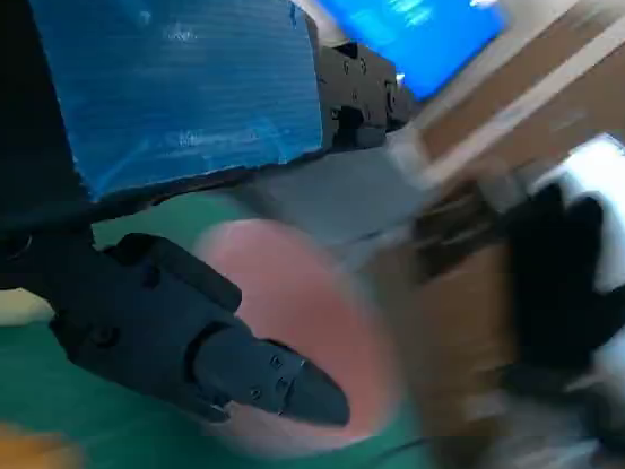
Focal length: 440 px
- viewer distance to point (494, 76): 4.19 meters
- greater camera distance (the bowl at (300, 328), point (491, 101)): point (491, 101)
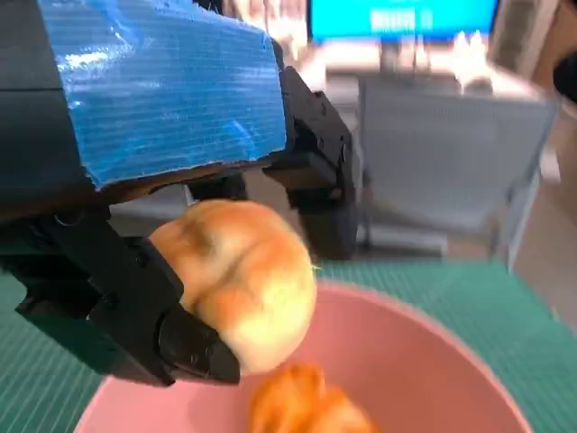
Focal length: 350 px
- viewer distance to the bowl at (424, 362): 0.22 meters
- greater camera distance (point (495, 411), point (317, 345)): point (317, 345)
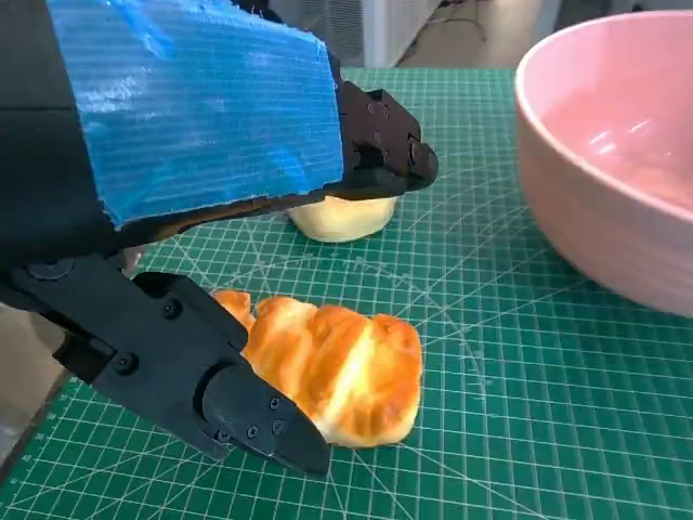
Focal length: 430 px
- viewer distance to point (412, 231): 0.28 meters
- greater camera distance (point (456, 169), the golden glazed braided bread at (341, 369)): point (456, 169)
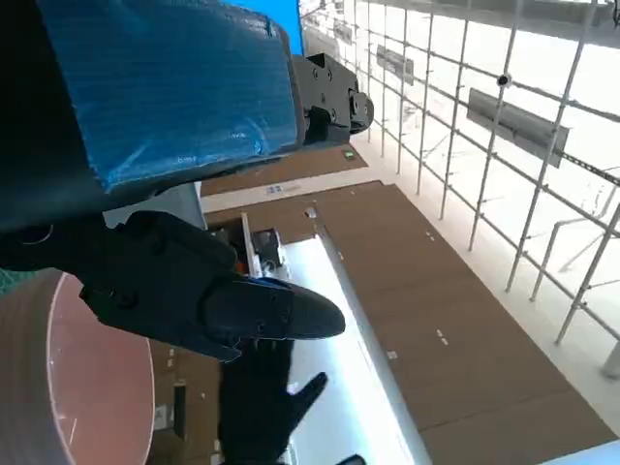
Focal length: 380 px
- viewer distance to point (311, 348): 2.74 meters
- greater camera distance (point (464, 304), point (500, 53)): point (500, 53)
